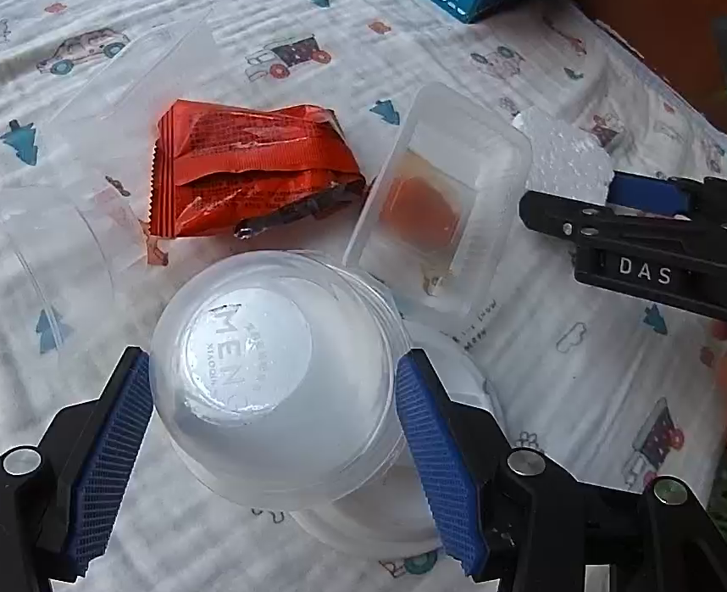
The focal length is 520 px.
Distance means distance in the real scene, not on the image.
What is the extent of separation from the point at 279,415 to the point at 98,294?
105 millimetres

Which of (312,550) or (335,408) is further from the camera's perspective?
(312,550)

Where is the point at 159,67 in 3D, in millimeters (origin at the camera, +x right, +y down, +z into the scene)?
(-106, -121, 243)

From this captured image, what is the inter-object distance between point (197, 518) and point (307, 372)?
7.8cm

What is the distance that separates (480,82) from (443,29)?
5.3 cm

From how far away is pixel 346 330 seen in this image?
0.439 ft

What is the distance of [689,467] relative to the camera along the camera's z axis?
22.1 centimetres

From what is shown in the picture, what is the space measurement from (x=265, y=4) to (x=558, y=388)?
0.278 meters

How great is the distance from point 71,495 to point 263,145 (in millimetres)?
168

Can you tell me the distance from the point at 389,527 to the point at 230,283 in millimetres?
97

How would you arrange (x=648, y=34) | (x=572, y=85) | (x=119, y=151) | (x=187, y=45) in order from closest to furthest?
1. (x=119, y=151)
2. (x=187, y=45)
3. (x=572, y=85)
4. (x=648, y=34)

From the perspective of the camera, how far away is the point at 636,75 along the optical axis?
0.383m

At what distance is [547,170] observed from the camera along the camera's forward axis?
10.03 inches

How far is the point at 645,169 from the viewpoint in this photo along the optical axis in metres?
0.318

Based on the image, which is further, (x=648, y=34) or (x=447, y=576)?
(x=648, y=34)

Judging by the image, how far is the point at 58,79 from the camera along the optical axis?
22.0 cm

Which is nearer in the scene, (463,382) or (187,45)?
(463,382)

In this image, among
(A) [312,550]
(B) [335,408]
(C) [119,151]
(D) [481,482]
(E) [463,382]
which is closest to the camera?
(D) [481,482]

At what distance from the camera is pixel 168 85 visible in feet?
0.783

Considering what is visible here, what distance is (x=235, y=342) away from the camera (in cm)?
12.7

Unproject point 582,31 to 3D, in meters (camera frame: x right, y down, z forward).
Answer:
(0.203, -0.221, 0.390)

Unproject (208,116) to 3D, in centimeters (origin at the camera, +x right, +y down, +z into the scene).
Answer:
(-6.6, -7.8, 21.1)

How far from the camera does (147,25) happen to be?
0.254m
